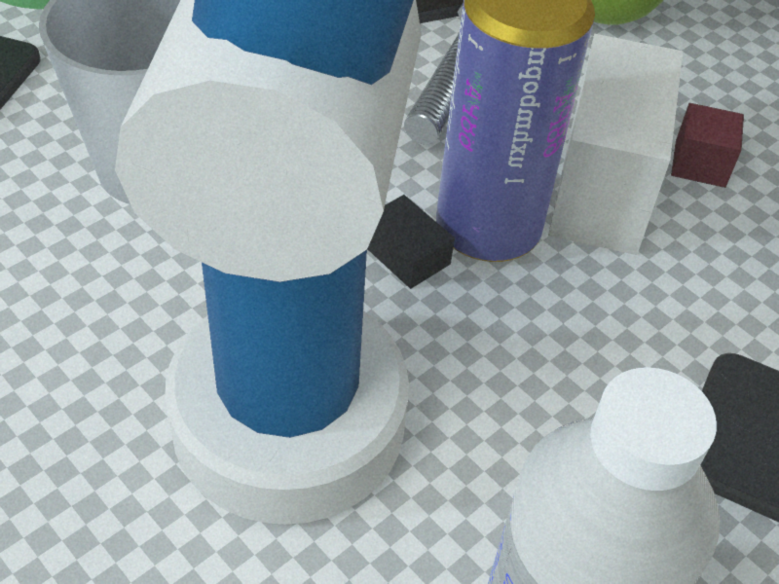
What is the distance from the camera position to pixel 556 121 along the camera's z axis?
44.8 cm

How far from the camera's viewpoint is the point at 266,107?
0.264 meters

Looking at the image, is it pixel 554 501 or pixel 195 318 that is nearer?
pixel 554 501

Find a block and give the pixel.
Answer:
[617, 144]

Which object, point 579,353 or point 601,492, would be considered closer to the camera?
point 601,492

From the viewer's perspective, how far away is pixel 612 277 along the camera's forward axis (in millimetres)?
512

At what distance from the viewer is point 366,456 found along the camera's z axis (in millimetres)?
402

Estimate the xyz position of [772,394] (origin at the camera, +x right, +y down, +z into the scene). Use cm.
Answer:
(16.6, 4.5, 46.2)

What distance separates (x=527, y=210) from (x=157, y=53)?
0.758ft

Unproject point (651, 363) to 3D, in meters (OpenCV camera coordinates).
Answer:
(0.118, 0.032, 0.480)

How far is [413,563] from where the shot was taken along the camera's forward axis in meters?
0.411

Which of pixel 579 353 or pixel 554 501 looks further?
pixel 579 353

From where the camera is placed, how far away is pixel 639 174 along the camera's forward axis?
48.4 cm

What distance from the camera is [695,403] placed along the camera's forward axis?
278mm

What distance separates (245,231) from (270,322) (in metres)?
0.057

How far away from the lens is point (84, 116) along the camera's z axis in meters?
0.479

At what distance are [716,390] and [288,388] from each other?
0.196 metres

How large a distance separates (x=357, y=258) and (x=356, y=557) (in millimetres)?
129
